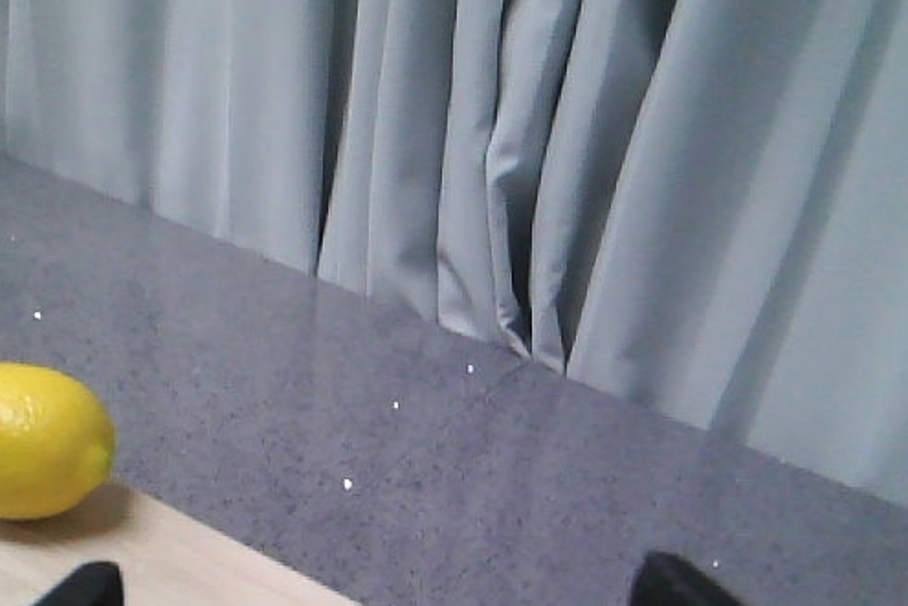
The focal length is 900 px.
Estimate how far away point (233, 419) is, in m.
0.54
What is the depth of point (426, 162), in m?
0.67
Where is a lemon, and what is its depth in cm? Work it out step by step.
Pixel: (43, 448)
Endpoints: (31, 518), (48, 368)
Apparent size = √((48 - 31)² + (518 - 368)²) = 151 px
Actual size ≈ 6.3 cm
Distance from the camera = focal length · actual size / apparent size = 900 · 6.3 / 151 = 37.5 cm
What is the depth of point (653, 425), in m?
0.61
